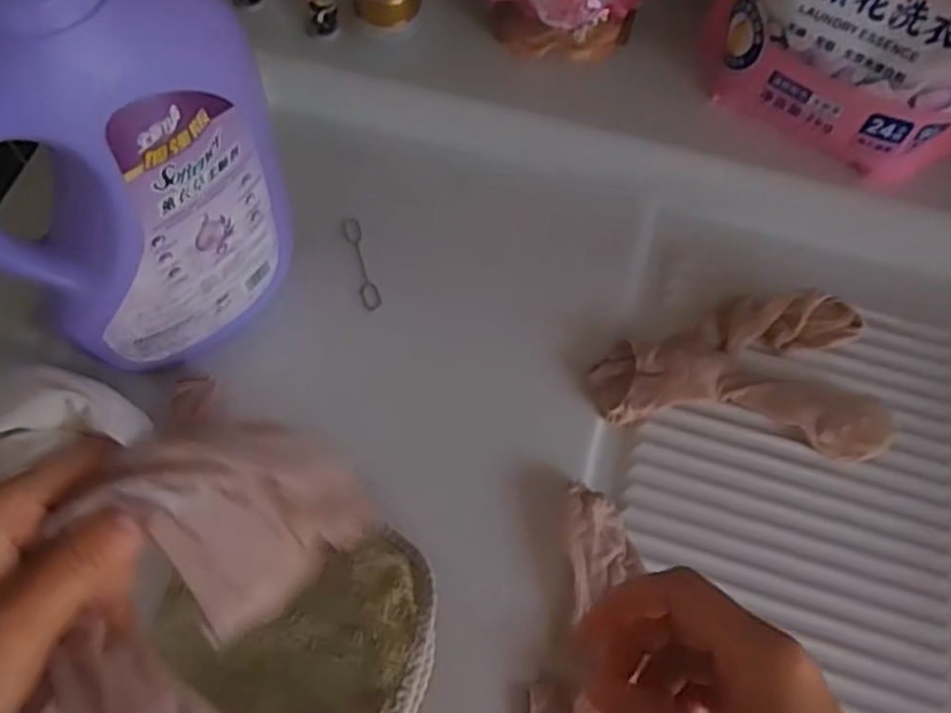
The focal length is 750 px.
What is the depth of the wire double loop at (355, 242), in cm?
55.3
